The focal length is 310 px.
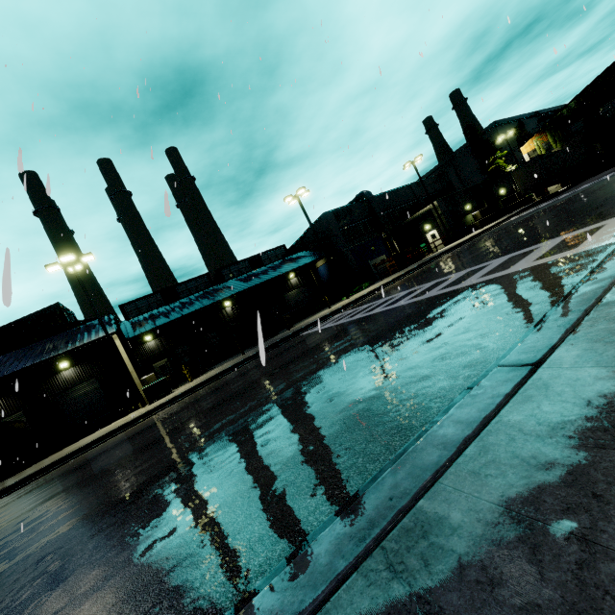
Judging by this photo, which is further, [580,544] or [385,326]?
[385,326]

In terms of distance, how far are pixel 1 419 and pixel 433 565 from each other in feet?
106

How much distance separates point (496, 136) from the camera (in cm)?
5709

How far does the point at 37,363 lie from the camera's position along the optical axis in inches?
757

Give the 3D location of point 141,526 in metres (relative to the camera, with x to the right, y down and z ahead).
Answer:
(-1.92, 2.53, 3.56)

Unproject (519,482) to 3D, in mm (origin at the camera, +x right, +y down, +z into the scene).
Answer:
(978, 809, 1419)

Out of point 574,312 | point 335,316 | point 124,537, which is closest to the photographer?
point 574,312

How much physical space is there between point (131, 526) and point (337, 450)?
2774 millimetres

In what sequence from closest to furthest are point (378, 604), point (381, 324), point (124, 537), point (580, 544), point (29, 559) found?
point (580, 544) < point (378, 604) < point (124, 537) < point (29, 559) < point (381, 324)

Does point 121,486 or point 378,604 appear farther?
point 121,486

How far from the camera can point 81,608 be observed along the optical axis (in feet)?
8.48

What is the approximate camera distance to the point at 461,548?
49.5 inches

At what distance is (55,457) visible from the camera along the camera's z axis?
47.4 feet

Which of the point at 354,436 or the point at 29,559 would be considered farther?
the point at 29,559

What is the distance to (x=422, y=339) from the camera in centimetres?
532

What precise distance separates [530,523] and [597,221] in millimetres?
9933

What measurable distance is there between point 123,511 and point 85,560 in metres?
0.88

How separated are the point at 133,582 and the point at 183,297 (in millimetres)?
38251

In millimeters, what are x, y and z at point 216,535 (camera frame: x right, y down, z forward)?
(-785, 1973, 2658)

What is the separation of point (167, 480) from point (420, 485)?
4.34 m

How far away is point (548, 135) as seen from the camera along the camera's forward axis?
39594 mm

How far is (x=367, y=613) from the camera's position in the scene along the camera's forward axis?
1189 millimetres

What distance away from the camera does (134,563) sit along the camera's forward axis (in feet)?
9.40
